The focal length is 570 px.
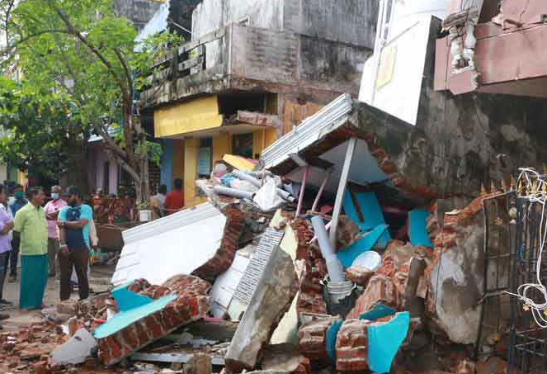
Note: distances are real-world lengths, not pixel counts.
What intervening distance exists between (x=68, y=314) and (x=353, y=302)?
399cm

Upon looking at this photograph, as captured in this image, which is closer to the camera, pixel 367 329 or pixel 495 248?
pixel 367 329

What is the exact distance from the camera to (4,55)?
34.2 feet

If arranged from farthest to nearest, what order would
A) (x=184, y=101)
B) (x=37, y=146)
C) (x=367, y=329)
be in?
1. (x=37, y=146)
2. (x=184, y=101)
3. (x=367, y=329)

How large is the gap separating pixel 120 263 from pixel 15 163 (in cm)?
1353

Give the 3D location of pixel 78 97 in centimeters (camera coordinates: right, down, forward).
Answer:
(-426, -196, 1246)

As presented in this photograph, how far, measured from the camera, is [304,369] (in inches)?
174

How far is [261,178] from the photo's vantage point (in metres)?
9.00

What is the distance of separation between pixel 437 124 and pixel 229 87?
6752 mm

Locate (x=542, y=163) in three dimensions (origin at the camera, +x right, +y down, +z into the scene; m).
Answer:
(3.65, -0.31, 7.69)

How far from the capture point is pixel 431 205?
6616 millimetres

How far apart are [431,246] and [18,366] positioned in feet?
14.9

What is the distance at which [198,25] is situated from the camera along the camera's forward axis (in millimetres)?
17347

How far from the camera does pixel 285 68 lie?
1336 cm

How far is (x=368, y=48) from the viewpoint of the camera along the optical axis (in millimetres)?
14780

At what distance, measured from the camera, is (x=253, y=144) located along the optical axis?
46.9ft

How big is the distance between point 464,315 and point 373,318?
928mm

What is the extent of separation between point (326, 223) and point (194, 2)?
1300cm

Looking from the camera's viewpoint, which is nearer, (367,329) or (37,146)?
(367,329)

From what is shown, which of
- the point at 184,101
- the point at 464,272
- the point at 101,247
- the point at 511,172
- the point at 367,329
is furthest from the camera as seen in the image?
the point at 184,101

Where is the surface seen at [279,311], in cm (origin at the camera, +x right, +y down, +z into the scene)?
(5, 103, 467)

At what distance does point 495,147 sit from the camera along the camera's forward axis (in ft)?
24.3

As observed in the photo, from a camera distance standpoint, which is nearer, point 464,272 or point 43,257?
point 464,272
